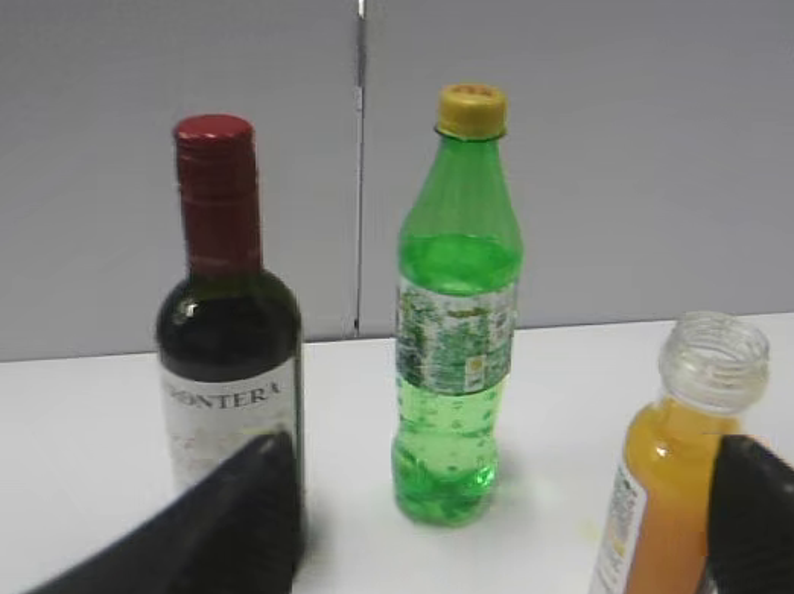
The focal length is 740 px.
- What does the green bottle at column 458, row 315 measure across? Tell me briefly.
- Roughly 5.9 centimeters.
